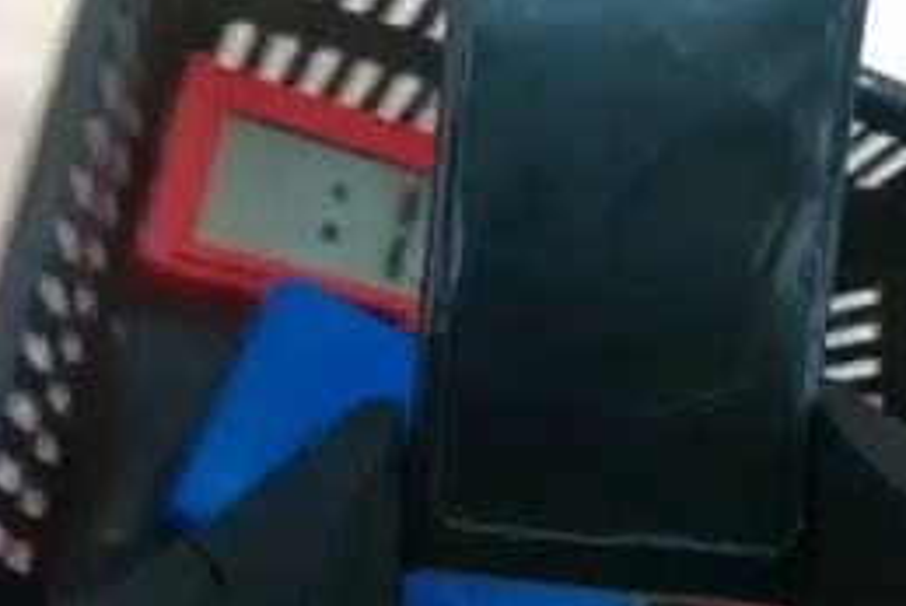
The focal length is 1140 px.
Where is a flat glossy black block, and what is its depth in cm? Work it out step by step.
Pixel: (634, 204)
Endpoints: (436, 204), (833, 244)
Size in the image = √((833 − 436)² + (244 − 204)²) = 399 px
Physical size ≈ 3.2 cm
Depth = focal length × physical size ÷ size in the image = 1140 × 3.2 ÷ 399 = 9.1 cm
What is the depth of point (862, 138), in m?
0.187
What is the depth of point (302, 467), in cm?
8.6
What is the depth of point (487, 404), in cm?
9.3
